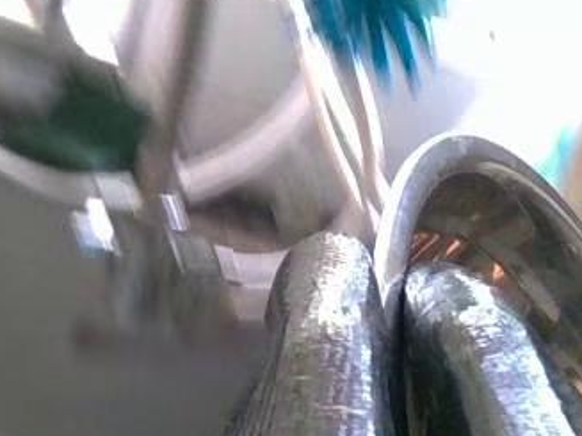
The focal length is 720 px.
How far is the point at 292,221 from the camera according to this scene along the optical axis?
444mm

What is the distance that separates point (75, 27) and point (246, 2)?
98 millimetres

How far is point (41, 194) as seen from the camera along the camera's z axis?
1.342 feet

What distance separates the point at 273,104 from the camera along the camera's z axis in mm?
425

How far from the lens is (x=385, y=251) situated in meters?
0.097

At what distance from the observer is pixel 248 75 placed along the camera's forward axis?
0.422 meters

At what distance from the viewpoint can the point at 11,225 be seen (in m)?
0.433

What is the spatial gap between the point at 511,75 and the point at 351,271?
0.363m

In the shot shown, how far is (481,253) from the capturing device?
16.5cm

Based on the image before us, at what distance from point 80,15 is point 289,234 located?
6.90 inches

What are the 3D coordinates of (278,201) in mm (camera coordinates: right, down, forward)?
(-8, -10, 447)

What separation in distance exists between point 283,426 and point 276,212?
0.389 metres

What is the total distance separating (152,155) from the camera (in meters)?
0.281

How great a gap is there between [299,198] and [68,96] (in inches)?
6.04

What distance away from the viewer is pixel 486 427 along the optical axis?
0.062 meters

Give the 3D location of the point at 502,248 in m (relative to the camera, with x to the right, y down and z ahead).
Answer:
(0.049, 0.007, 0.167)

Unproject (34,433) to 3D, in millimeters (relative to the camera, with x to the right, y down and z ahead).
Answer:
(-182, 152, 497)

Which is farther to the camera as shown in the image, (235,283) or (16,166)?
(16,166)

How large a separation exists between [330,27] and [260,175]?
0.591ft
